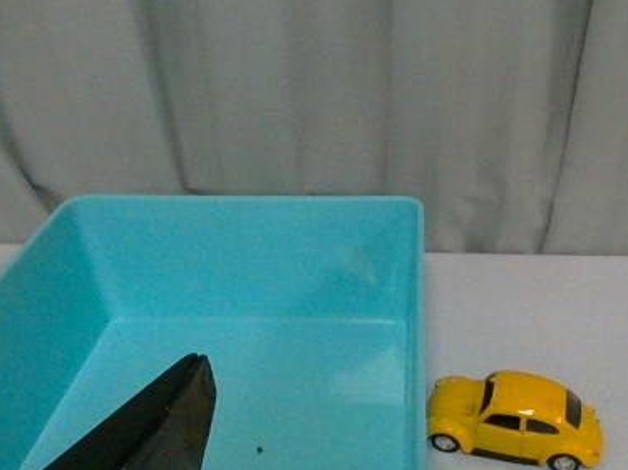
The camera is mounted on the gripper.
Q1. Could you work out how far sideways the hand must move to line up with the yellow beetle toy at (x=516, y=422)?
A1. 51 mm right

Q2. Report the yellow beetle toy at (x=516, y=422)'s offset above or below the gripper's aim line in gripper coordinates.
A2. 220 mm down

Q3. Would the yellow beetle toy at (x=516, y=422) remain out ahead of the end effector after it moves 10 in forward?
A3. No

